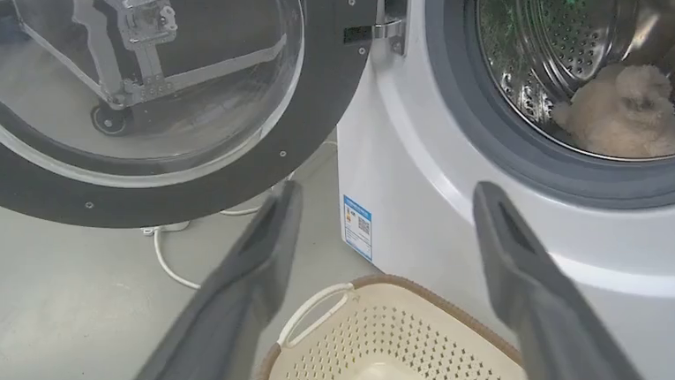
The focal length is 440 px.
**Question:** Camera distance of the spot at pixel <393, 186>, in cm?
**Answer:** 60.9 cm

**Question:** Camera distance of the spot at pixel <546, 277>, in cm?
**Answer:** 7.7 cm

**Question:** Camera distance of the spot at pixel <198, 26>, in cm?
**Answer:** 35.3 cm

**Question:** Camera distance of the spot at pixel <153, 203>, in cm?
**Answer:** 49.7 cm

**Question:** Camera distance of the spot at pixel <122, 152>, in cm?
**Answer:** 38.7 cm

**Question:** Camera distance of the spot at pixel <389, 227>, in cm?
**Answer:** 65.6 cm

